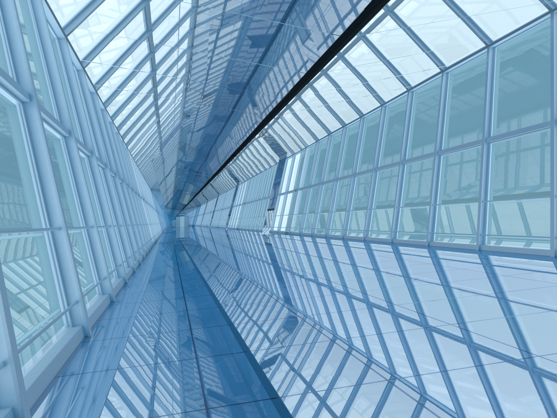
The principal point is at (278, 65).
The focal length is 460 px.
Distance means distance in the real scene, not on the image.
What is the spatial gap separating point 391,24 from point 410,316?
4293mm

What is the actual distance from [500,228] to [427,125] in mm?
10368

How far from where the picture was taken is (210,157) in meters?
21.5

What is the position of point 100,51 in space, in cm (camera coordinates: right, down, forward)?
(-366, -28, 948)

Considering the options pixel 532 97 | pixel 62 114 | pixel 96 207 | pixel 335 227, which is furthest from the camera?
pixel 532 97

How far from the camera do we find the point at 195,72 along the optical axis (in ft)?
32.5

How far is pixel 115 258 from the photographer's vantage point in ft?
26.0

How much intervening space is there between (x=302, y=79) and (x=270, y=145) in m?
10.5

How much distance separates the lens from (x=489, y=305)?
170 inches

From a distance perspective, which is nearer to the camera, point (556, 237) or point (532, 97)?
point (556, 237)

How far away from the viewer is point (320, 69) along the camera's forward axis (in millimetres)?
9033

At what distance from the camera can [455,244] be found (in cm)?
1024

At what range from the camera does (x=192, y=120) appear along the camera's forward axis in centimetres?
1450

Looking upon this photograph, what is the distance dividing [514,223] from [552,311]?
1651 inches

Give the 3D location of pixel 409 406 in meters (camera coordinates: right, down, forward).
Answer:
(0.64, 1.65, 2.23)

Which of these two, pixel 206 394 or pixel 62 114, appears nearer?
pixel 206 394

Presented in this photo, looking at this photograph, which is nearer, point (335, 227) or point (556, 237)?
point (556, 237)

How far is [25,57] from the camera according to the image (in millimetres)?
4758

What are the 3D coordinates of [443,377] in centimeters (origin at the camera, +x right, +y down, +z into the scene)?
(92, 175, 258)

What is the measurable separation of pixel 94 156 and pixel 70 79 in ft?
5.07

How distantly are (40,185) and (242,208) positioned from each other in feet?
134

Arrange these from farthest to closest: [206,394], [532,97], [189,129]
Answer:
[532,97] → [189,129] → [206,394]

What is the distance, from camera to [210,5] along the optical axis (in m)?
6.86
